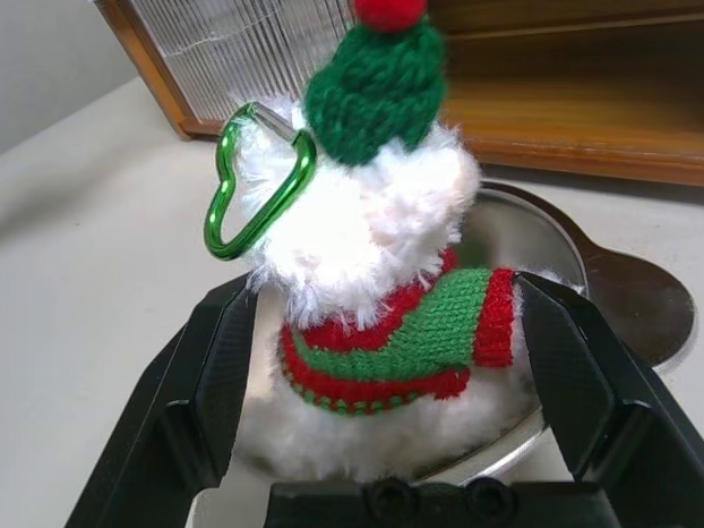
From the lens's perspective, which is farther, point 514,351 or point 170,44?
point 170,44

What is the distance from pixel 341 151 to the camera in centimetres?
10.1

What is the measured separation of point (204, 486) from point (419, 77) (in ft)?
0.29

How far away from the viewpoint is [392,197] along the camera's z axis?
0.10m

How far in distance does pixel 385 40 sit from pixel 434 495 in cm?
8.3

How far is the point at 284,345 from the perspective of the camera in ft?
0.48

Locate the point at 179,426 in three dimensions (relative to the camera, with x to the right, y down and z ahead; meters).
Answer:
(-0.027, 0.025, 0.069)

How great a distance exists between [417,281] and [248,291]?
44 millimetres

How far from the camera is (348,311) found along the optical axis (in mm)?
111

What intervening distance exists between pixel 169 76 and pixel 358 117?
14.12 inches

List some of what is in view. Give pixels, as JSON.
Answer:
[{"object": "green carabiner", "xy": [248, 184]}]

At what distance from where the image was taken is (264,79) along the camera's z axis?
0.33 meters

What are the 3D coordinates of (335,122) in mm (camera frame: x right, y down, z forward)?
(-4, -31, 98)

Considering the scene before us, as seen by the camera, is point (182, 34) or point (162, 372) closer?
point (162, 372)

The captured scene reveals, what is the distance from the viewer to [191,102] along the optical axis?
390 mm

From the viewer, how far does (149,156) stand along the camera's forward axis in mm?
446

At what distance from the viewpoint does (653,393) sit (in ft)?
0.23

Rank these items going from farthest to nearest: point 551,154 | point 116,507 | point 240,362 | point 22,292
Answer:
point 22,292, point 551,154, point 240,362, point 116,507
